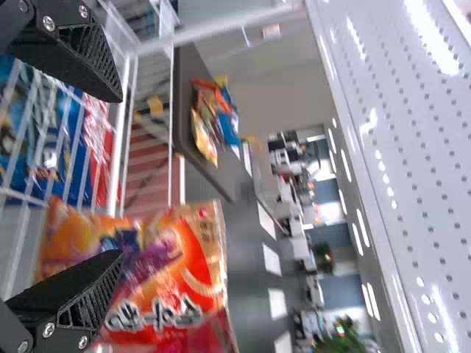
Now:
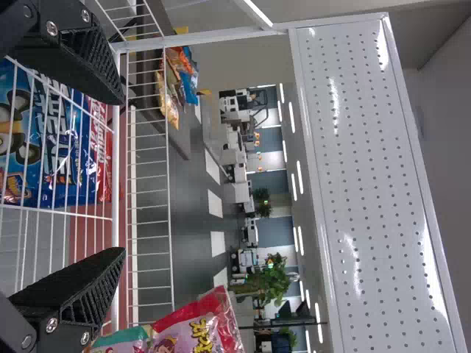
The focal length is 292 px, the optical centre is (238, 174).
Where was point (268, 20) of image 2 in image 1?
out of view
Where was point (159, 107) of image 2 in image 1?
[195, 143]
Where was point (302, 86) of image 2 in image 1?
[326, 51]
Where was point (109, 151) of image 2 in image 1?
[108, 150]
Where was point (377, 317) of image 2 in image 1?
out of view
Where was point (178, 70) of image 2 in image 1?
[215, 108]
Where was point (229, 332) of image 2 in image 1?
out of view
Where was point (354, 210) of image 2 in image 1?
[421, 189]
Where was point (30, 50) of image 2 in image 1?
on the gripper
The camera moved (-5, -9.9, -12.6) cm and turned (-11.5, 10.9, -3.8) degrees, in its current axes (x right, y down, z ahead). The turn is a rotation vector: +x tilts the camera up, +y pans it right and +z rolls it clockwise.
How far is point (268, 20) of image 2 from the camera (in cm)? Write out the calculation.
In image 1: out of view, so can't triangulate
Estimated depth ≈ 54.4 cm
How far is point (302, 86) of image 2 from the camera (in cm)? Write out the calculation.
In image 1: (326, 51)
Lens distortion: small
Without the rotation = (326, 51) rotated by (11.5, -10.9, 3.8) degrees = (285, -13)
Disparity in y = -13 - 86 = -99 px
Pixels from centre = -13 - 174 = -187 px
Depth = (focal length × move down - pixels from centre × move ahead) / disparity = (292 × (-9.9) - (-187) × (-12.6)) / (-99) = (-2890.8 - 2356.2) / (-99) = -5247 / (-99) = 53.0 cm
